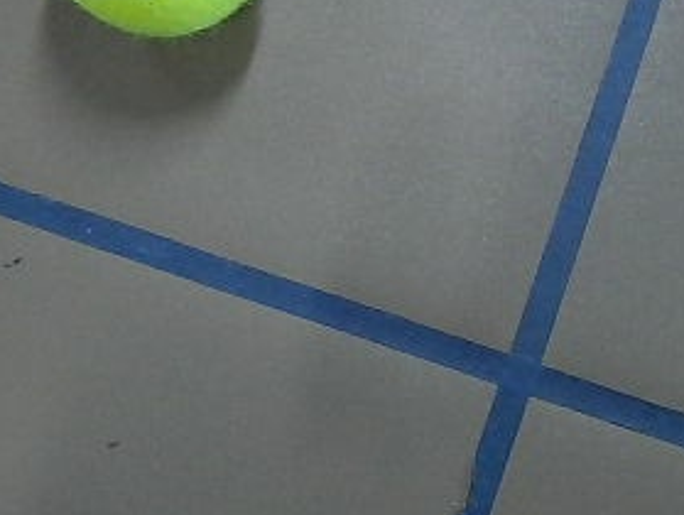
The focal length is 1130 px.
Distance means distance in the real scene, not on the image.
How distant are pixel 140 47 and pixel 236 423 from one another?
0.407 feet

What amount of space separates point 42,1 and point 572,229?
0.185m

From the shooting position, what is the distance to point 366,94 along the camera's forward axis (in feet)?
1.194

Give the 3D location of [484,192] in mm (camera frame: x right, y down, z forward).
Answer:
(45, -20, 356)

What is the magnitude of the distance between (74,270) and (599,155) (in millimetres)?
168

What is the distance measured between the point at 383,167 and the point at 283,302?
53 millimetres

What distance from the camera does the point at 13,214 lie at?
36.3 cm

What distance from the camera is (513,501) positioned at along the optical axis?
33.6cm

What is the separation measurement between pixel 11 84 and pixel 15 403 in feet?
0.334

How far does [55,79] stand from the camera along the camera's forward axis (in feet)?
1.221

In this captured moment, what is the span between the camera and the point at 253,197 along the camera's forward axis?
0.360m

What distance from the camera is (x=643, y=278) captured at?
1.140ft

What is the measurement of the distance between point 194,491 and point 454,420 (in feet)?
0.267

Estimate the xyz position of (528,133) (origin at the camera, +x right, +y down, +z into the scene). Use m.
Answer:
(0.059, -0.039, 0.359)

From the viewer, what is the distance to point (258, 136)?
36.4cm

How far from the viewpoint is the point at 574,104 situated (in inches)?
14.16

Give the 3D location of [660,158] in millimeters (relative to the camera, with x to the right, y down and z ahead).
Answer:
(101, -32, 355)

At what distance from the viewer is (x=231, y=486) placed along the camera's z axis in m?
0.343
